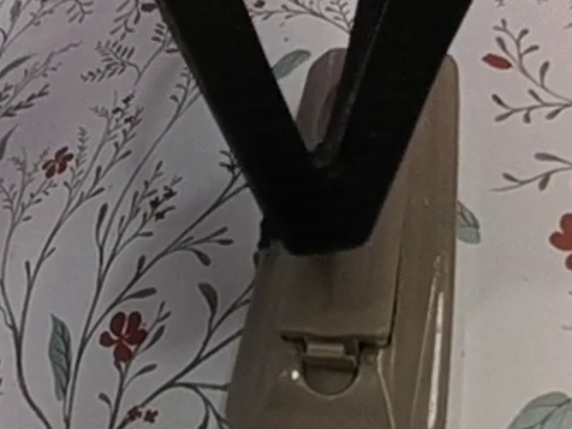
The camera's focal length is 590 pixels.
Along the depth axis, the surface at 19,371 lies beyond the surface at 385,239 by 3.3cm.
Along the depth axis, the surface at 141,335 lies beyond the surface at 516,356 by 2.7cm.
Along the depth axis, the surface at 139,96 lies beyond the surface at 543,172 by 6.4cm.
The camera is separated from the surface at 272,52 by 22.7cm.
